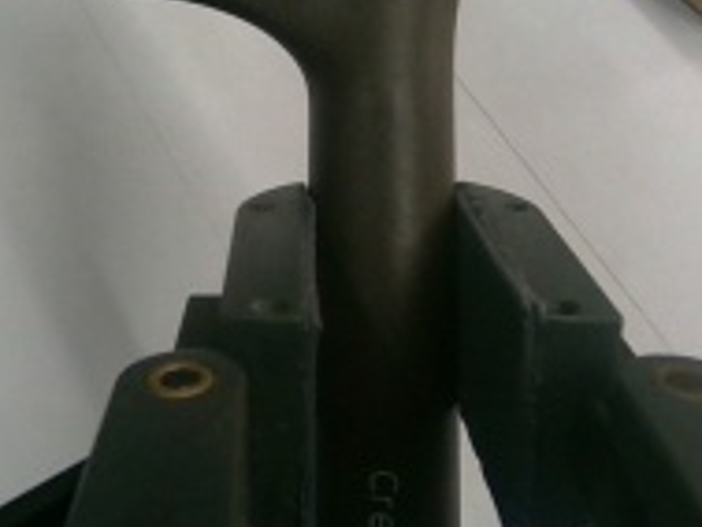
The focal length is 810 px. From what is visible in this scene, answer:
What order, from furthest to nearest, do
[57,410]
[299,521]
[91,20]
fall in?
[91,20] → [57,410] → [299,521]

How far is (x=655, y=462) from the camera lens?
0.208ft

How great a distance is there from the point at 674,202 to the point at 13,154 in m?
0.19

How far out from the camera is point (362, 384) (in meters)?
0.09

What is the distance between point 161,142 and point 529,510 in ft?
0.55

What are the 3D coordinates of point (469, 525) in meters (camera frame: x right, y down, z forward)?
(0.027, 0.060, 0.191)

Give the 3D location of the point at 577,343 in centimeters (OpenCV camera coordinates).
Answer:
(2.0, 0.7, 7.3)

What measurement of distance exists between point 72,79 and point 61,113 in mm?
12

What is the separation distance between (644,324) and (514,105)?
7.6cm

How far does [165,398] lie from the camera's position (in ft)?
0.22

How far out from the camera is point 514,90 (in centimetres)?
25.1

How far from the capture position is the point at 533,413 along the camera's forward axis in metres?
0.07

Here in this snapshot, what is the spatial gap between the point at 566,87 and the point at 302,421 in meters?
0.21

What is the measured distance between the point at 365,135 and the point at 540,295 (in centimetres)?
2.6

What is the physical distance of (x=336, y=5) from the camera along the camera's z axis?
0.284 feet

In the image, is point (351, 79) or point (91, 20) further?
point (91, 20)

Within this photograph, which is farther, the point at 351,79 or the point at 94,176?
the point at 94,176

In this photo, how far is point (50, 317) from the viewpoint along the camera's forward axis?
0.626ft

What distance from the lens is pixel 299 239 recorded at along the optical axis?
0.08 metres

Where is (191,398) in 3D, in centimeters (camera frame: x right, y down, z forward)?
(-1.3, 1.1, 6.7)

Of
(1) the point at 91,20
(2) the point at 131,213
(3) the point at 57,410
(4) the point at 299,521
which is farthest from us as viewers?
(1) the point at 91,20

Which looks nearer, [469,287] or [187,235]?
[469,287]

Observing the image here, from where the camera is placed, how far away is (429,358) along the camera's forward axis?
0.291 ft
